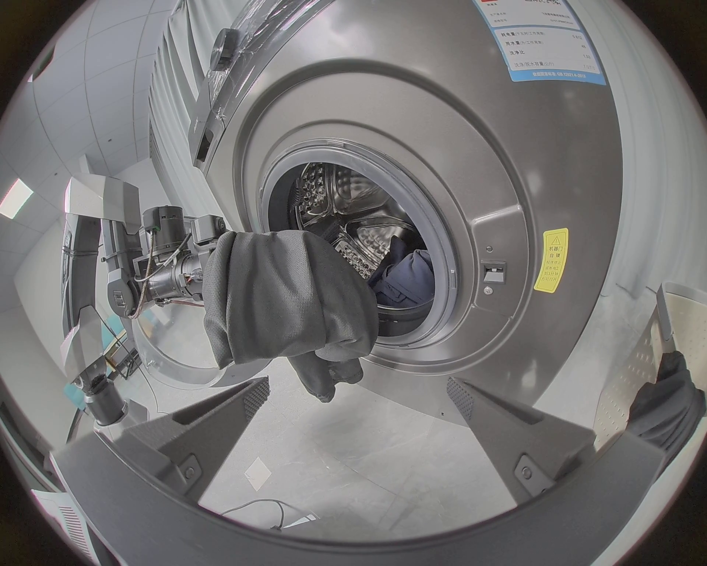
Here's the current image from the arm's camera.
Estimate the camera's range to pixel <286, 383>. 27.4 in or so.
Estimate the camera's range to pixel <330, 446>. 17.5 in or so.
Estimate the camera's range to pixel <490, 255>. 5.4 in or so.
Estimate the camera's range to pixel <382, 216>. 20.1 in or so.
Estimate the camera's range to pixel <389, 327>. 13.2 in or so.
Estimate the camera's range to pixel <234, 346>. 5.1 in or so.
